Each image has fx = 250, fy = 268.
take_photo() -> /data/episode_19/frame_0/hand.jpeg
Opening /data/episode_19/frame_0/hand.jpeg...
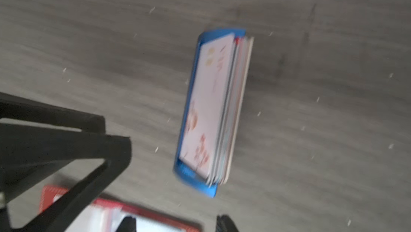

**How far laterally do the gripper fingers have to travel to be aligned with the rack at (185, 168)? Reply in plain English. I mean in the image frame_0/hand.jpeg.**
Lining my fingers up with the rack at (185, 168) takes a sideways move of 0.6 cm to the right.

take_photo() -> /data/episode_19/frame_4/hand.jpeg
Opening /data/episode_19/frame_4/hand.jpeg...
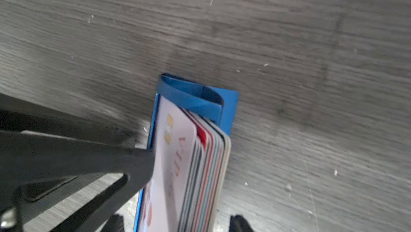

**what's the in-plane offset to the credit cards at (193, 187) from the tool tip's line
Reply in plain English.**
Relative to where the gripper currently aims, the credit cards at (193, 187) lie 0.6 cm to the right and 1.5 cm up.

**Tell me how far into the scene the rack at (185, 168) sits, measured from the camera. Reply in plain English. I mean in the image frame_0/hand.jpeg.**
The camera sees the rack at (185, 168) at a depth of 18.5 cm.

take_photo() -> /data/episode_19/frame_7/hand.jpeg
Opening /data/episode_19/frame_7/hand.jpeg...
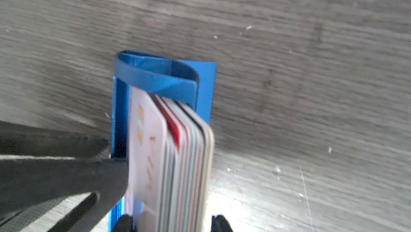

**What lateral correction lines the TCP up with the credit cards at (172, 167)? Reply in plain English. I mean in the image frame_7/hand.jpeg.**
To be in line with the credit cards at (172, 167), the fingertips should slide 0.1 cm to the left.

